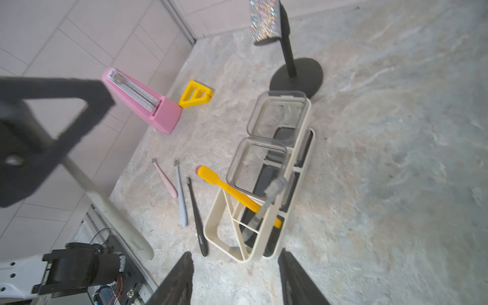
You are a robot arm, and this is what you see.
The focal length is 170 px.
In the pointing direction, the distance still to close between the jaws and the yellow toothbrush at [229, 190] is 10.5 cm.
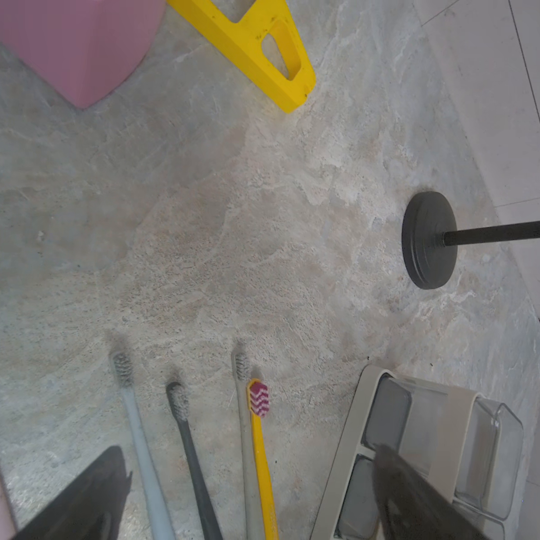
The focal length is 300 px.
In the pointing direction, the distance still to close between the jaws and the toothbrush holder at [348, 439] is 12.8 cm.
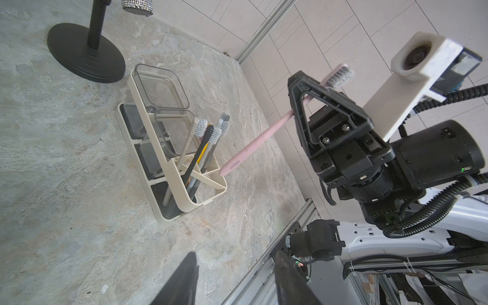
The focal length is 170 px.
In the pointing direction, the distance still to close between the jaws and the toothbrush holder at [182, 190] is 13.3 cm.
